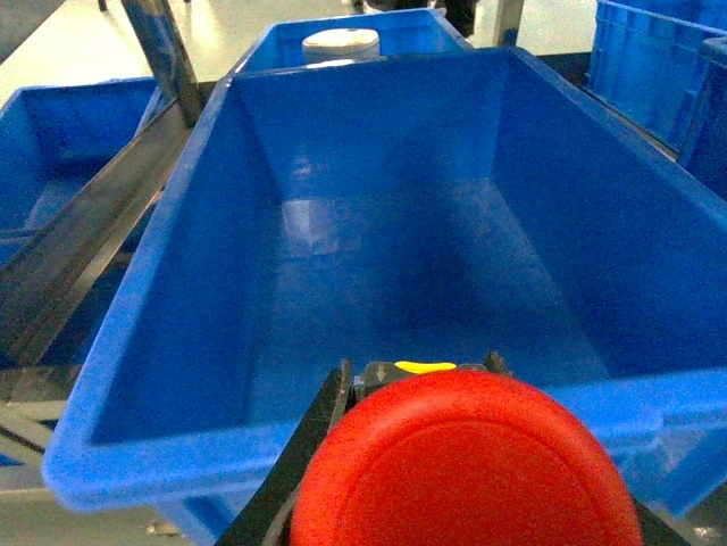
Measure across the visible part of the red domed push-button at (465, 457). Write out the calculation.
Real size ≈ 4.0 cm
Opposite edges: (312, 457), (610, 457)
Size in pixels = 610 − 312 = 298 px
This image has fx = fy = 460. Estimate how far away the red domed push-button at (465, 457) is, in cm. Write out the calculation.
Distance from the camera = focal length × real size ÷ size in pixels = 460 × 4.0 ÷ 298 = 6.2 cm
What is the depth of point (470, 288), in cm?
48.3
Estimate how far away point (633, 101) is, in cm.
80.1
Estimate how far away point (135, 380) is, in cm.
22.1
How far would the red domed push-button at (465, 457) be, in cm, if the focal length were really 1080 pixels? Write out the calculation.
Distance from the camera = focal length × real size ÷ size in pixels = 1080 × 4.0 ÷ 298 = 14.5 cm
